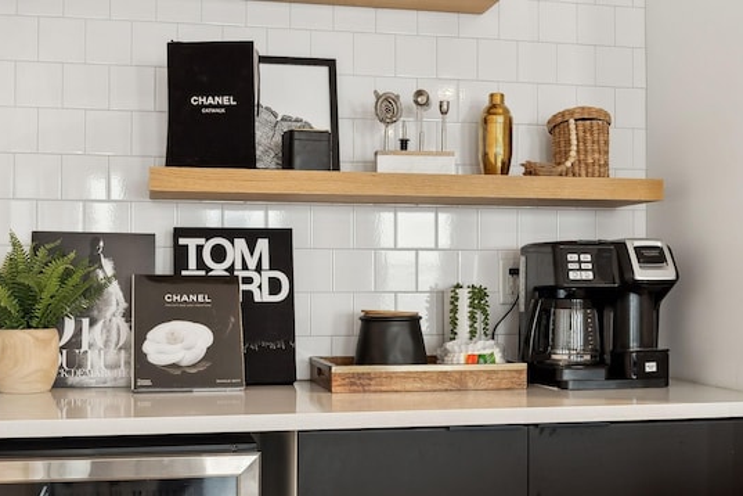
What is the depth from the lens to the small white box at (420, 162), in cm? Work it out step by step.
Opposite edges: (374, 161), (456, 163)
True span across the line of sight ≈ 21.2 cm
Span in the image = √((456 − 374)² + (163 − 161)²) = 82 px
Focal length ≈ 970 px
Depth = focal length × true span / span in the image = 970 × 21.2 / 82 = 250.8 cm
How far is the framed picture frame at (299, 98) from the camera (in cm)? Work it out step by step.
Opposite edges: (333, 58), (333, 170)
True span across the line of sight ≈ 30.2 cm
Span in the image = 170 − 58 = 112 px
Depth = focal length × true span / span in the image = 970 × 30.2 / 112 = 261.6 cm
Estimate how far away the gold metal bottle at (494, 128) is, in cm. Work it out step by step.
Opposite edges: (496, 92), (496, 174)
True span across the line of sight ≈ 22.2 cm
Span in the image = 174 − 92 = 82 px
Depth = focal length × true span / span in the image = 970 × 22.2 / 82 = 262.6 cm
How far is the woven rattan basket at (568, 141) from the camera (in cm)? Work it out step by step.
Opposite edges: (521, 165), (609, 165)
True span across the line of sight ≈ 23.7 cm
Span in the image = 609 − 521 = 88 px
Depth = focal length × true span / span in the image = 970 × 23.7 / 88 = 261.2 cm
